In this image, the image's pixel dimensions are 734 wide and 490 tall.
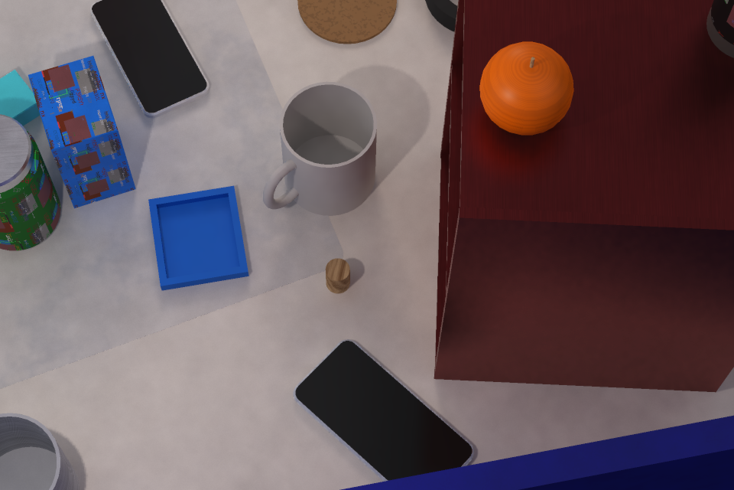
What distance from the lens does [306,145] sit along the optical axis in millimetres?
1434

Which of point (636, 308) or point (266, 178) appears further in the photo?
point (266, 178)

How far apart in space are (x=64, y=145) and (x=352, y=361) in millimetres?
321

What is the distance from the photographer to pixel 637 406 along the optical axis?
133.4 cm

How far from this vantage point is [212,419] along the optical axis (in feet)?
4.351

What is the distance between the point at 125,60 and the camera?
1.466m

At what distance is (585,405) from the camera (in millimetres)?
1335

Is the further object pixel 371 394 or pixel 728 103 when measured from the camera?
pixel 371 394

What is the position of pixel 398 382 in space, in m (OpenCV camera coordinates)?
(0.029, 0.124, 1.333)

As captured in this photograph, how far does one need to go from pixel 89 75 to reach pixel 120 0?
189 millimetres

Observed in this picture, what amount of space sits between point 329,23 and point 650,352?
0.481 metres

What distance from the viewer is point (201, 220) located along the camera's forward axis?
1402 mm

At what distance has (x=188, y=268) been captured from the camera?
4.533 ft

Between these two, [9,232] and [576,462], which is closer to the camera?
[576,462]

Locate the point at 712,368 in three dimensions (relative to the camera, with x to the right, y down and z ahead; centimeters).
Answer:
(30.0, 10.7, 128.4)

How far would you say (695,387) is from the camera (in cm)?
133.0

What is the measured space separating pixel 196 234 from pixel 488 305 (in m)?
0.344

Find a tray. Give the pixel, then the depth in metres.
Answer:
[198,238], 1.394 metres
